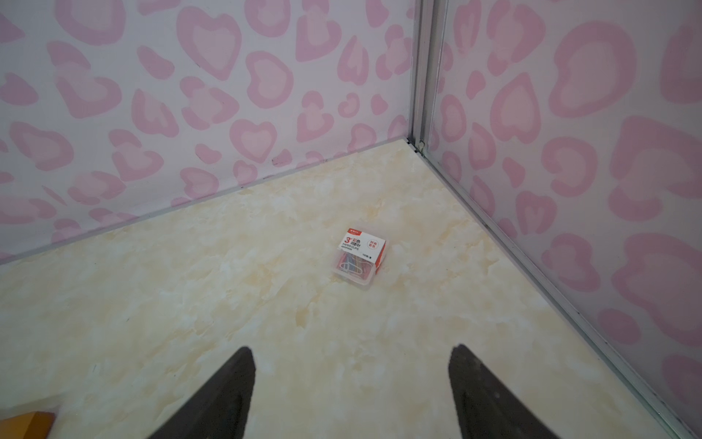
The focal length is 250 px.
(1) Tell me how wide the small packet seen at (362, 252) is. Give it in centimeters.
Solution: Around 5.2 cm, I'd say.
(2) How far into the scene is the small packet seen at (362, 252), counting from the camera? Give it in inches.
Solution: It's 11.0 in away.
